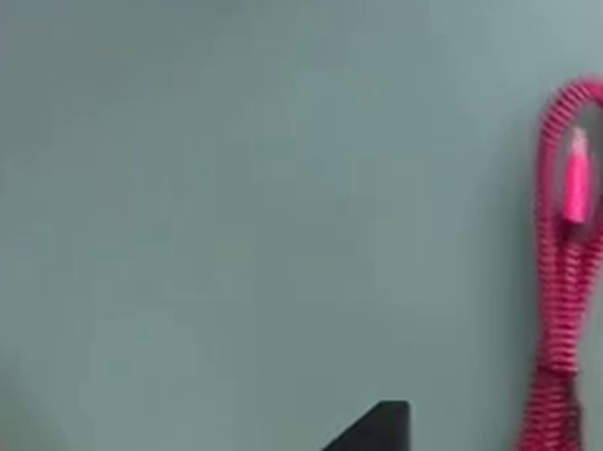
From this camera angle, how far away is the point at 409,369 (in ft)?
0.723

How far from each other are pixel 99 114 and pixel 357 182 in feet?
0.252

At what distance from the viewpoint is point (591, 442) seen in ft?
0.674

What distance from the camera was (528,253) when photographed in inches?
8.71

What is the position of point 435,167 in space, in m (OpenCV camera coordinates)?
(0.038, -0.016, 0.232)

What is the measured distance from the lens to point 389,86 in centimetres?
24.0

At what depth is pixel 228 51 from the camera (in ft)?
0.824

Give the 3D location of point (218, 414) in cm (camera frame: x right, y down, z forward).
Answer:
(-2.2, 5.2, 22.7)

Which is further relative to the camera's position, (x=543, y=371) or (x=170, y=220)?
(x=170, y=220)

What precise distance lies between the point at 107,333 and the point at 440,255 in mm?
94

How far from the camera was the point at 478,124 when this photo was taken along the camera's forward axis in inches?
9.16

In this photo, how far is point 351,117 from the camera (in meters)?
0.240

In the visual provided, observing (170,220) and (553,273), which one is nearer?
(553,273)

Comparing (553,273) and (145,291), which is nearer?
(553,273)

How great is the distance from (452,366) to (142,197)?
99mm

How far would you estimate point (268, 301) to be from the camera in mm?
232

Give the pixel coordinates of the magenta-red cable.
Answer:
(551,371)

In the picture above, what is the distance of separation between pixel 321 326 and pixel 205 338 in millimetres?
32
